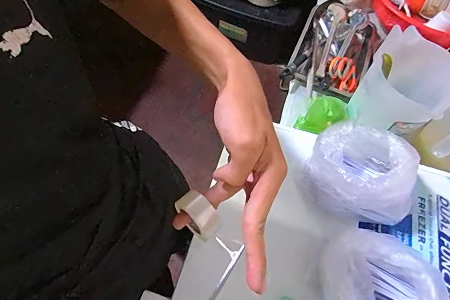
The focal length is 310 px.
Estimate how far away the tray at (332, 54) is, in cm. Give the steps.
Opposite edges: (331, 0), (286, 91)
Real size ≈ 29.6 cm
Size in pixels = √((331 − 286)² + (91 − 0)²) = 102 px
Depth = focal length × real size ÷ size in pixels = 310 × 29.6 ÷ 102 = 90.0 cm
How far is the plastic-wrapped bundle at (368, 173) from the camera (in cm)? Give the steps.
Opposite edges: (303, 167), (413, 197)
Real size ≈ 19.5 cm
Size in pixels = √((413 − 303)² + (197 − 167)²) = 114 px
Depth = focal length × real size ÷ size in pixels = 310 × 19.5 ÷ 114 = 53.0 cm
